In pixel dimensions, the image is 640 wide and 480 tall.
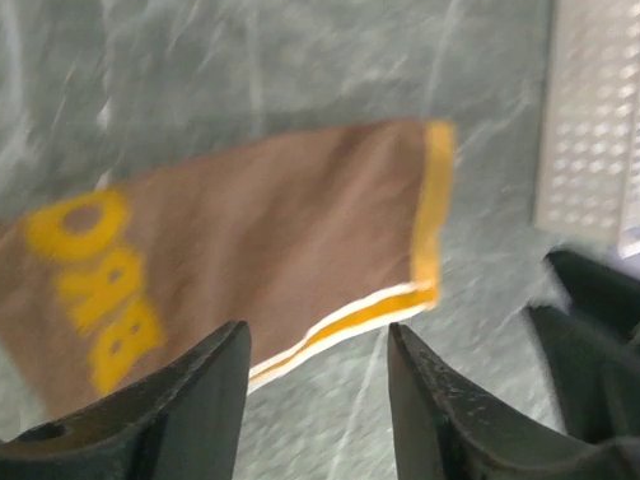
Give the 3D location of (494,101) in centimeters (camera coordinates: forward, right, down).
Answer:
(42.6, 13.5, -10.7)

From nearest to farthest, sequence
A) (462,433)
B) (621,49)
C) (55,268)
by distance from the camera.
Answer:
(462,433), (55,268), (621,49)

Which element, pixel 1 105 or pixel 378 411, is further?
pixel 378 411

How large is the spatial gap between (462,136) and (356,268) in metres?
0.151

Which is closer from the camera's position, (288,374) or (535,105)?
(288,374)

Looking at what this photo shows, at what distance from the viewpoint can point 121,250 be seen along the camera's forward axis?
0.212 metres

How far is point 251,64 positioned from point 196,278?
0.111m

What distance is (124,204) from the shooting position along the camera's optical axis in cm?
21.2

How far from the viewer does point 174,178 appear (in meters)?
0.228

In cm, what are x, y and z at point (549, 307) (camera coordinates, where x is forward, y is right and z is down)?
(21.1, 9.0, 2.7)

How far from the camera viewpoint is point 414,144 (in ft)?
0.985

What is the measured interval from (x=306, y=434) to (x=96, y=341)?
7.09 inches

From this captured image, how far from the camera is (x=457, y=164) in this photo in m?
0.407

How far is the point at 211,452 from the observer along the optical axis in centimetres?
10.9

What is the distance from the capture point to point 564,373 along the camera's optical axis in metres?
0.221

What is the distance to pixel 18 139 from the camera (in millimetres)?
215

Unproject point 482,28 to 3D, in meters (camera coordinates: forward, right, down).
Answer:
(0.401, 0.118, -0.153)

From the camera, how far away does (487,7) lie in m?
0.401

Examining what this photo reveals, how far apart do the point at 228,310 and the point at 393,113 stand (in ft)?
0.561

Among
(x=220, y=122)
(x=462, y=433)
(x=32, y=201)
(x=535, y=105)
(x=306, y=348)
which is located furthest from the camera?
(x=535, y=105)

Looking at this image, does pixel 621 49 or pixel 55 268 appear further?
pixel 621 49

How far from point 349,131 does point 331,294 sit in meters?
0.091

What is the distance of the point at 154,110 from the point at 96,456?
0.684ft
